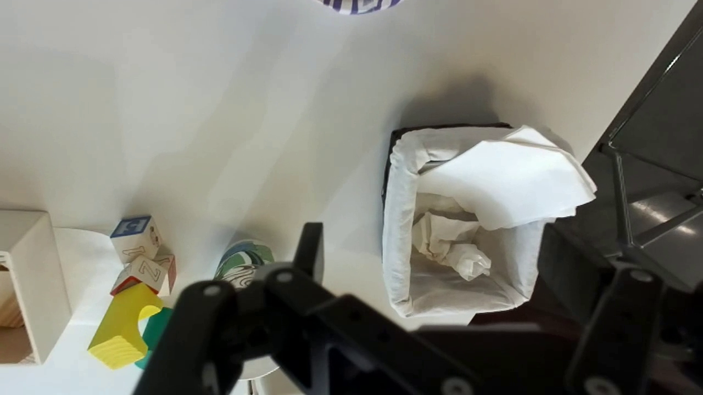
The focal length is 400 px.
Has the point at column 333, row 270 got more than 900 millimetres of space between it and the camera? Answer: No.
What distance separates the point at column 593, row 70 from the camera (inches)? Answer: 15.5 inches or so.
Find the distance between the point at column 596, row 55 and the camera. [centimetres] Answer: That's 38.5 centimetres.
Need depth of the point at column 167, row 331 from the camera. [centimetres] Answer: It's about 9.2 centimetres away.
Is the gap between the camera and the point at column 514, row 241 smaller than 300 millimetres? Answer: No.
